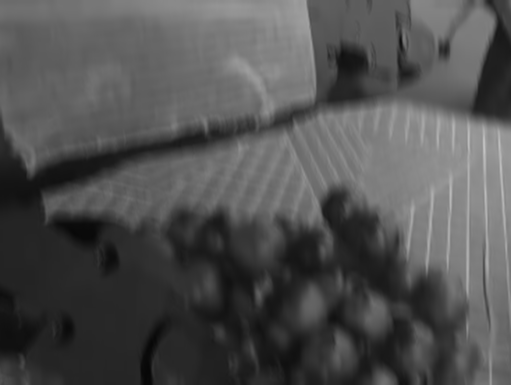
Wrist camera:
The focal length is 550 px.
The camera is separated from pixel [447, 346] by 17.7 cm.
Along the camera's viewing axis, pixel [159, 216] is 27.8 cm out.
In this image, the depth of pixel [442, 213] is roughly 29.0 cm.
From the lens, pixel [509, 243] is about 27.4 cm away.
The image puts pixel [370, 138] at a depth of 33.9 cm.
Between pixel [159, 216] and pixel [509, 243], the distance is 18.1 cm.
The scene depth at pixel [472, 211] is 29.2 cm.
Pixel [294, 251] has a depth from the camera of 20.5 cm.
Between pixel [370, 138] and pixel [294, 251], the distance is 15.6 cm.
